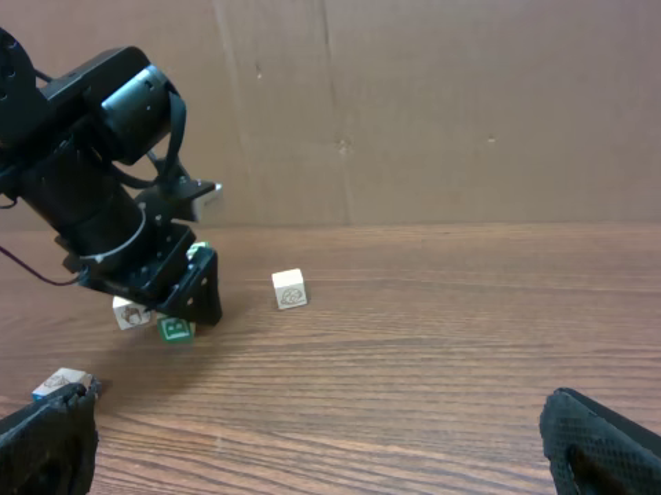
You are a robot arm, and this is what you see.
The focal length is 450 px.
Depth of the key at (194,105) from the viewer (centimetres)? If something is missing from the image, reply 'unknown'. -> unknown
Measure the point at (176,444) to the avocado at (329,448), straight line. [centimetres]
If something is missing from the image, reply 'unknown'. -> unknown
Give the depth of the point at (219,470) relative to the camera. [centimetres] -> 30.2 cm
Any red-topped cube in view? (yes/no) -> no
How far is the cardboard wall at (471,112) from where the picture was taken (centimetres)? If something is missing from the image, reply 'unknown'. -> 54.6 cm
